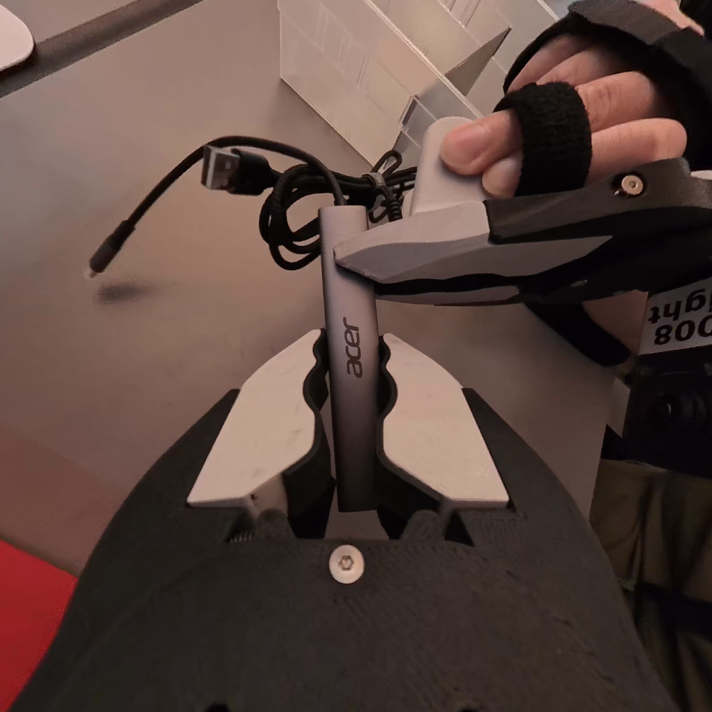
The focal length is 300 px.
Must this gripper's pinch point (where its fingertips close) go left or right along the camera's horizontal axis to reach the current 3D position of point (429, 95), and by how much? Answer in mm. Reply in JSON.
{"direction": "right", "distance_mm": 55}

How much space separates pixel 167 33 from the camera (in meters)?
0.26

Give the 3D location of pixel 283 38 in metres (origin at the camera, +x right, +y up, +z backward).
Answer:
(-0.063, 0.276, -0.260)

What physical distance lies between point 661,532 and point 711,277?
0.31 metres

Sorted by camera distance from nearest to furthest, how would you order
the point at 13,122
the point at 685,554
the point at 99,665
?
the point at 99,665
the point at 13,122
the point at 685,554

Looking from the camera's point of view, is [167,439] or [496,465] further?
[167,439]

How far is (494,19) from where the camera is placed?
1.030 feet

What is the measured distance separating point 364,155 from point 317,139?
48mm

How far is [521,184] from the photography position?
101 mm

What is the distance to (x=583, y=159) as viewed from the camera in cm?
9.2

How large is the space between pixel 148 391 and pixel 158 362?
1.9cm

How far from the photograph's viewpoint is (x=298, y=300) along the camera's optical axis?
0.794ft

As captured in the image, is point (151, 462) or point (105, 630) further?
point (151, 462)

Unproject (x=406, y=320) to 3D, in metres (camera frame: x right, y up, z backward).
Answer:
(0.046, 0.032, -0.273)

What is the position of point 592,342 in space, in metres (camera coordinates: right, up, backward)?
(0.260, 0.015, -0.328)

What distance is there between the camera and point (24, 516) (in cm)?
15.9

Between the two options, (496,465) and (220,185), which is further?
(220,185)

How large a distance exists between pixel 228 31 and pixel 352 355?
1.221ft

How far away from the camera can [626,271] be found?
11.7cm

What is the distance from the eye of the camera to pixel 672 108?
0.10 m

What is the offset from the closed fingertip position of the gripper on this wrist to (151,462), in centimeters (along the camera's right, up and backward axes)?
(-12.5, -7.4, -3.9)

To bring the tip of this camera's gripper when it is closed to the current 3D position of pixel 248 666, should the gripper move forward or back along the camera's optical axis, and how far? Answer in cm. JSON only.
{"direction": "back", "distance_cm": 10.4}

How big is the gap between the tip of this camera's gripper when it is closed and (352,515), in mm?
143

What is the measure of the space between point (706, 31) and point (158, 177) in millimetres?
313

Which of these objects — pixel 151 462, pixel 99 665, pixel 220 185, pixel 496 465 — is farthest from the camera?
pixel 151 462

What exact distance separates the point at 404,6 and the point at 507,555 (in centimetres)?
52.5

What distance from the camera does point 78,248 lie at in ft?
0.65
